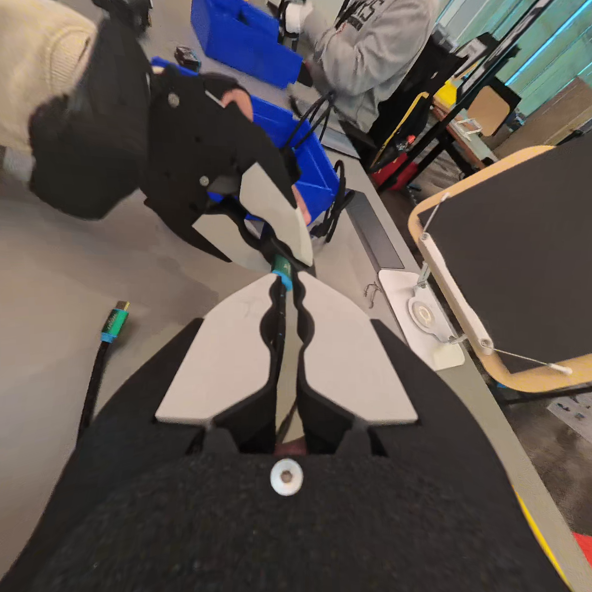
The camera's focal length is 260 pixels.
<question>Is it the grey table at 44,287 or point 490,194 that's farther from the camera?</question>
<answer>point 490,194</answer>
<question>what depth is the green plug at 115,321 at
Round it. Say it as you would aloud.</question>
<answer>twenty-six centimetres</answer>
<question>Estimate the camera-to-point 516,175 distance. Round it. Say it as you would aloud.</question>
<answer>forty-two centimetres</answer>
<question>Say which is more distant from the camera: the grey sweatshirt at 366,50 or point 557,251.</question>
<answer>the grey sweatshirt at 366,50</answer>
